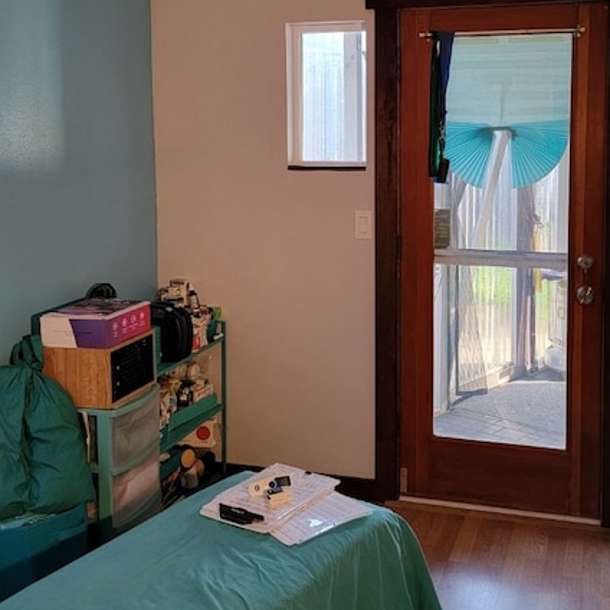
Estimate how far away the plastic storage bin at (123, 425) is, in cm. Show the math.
Opposite edges: (157, 387), (94, 469)
Real span ~ 36.9 cm
Span in pixels = sqrt((157 - 94)**2 + (469 - 387)**2) = 103 px
Focal length ~ 740 px
Depth = focal length * real span / span in pixels = 740 * 36.9 / 103 = 265.1 cm
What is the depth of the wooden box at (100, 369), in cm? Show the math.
Opposite edges: (43, 372), (156, 353)
Real span ~ 39.2 cm
Span in pixels = sqrt((156 - 43)**2 + (372 - 353)**2) = 115 px
Depth = focal length * real span / span in pixels = 740 * 39.2 / 115 = 252.2 cm
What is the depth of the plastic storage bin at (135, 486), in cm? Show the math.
Opposite edges: (156, 452), (115, 530)
Real span ~ 31.9 cm
Span in pixels = sqrt((156 - 115)**2 + (530 - 452)**2) = 88 px
Depth = focal length * real span / span in pixels = 740 * 31.9 / 88 = 268.2 cm
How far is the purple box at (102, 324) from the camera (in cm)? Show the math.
Opposite edges: (38, 324), (151, 324)
Real span ~ 38.7 cm
Span in pixels = 151 - 38 = 113 px
Depth = focal length * real span / span in pixels = 740 * 38.7 / 113 = 253.4 cm
